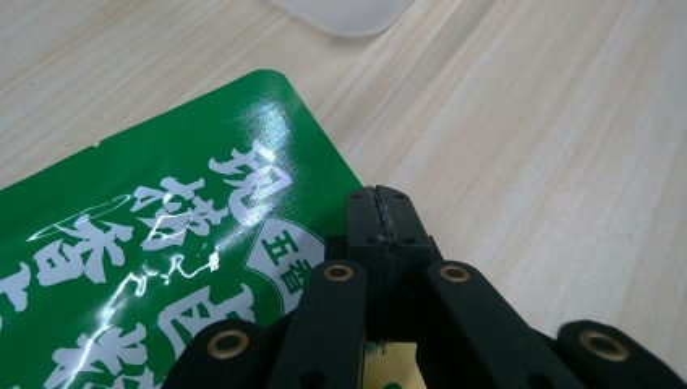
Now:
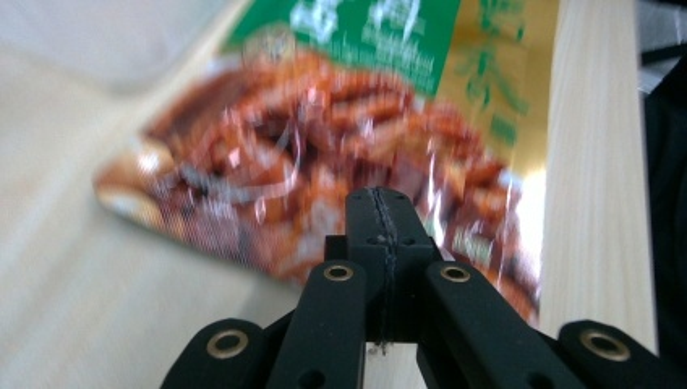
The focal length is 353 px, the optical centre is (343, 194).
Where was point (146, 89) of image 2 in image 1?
[363, 43]
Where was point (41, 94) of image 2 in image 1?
[269, 38]
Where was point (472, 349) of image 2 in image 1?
on the gripper
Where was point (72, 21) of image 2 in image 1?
out of view
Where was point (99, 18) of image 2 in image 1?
out of view
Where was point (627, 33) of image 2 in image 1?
out of view
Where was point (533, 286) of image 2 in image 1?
out of view
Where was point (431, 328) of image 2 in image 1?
on the gripper
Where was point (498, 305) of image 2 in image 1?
on the gripper
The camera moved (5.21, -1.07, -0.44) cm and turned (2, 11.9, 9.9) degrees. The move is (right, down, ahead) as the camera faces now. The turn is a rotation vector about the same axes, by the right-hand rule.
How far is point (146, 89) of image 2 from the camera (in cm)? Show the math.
Same point in image 1: (363, 43)
Lens distortion: small
Without the rotation = (363, 43) rotated by (-2, -11.9, -9.9) degrees = (264, 60)
Disparity in x = 264 - 146 = 118 px
Pixels from centre = 264 - 343 = -79 px
Depth = (focal length × move right - pixels from centre × move ahead) / disparity = (353 × 5.21 - (-79) × (-0.44)) / 118 = (1839.13 - 34.76) / 118 = 1804.37 / 118 = 15.3 cm
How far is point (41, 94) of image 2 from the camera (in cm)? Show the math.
Same point in image 1: (269, 38)
Lens distortion: small
Without the rotation = (269, 38) rotated by (-2, -11.9, -9.9) degrees = (163, 64)
Disparity in x = 163 - 41 = 122 px
Pixels from centre = 163 - 343 = -180 px
Depth = (focal length × move right - pixels from centre × move ahead) / disparity = (353 × 5.21 - (-180) × (-0.44)) / 122 = (1839.13 - 79.2) / 122 = 1759.93 / 122 = 14.4 cm
